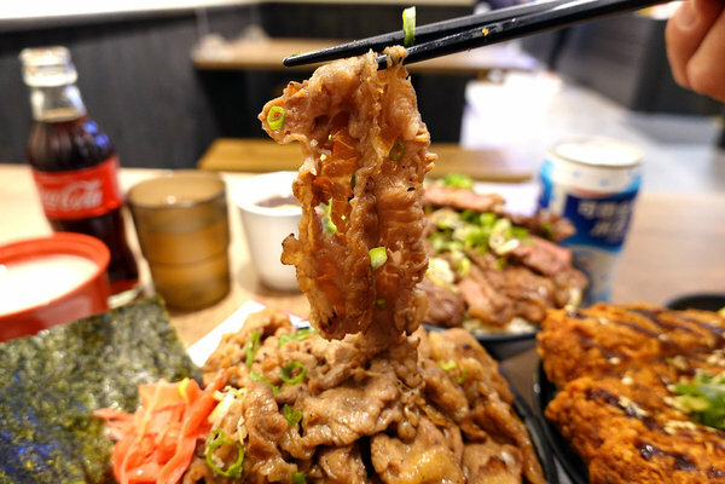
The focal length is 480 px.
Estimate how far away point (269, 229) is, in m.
0.374
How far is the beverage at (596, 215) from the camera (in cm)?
36.8
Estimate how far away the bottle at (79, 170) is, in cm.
37.6
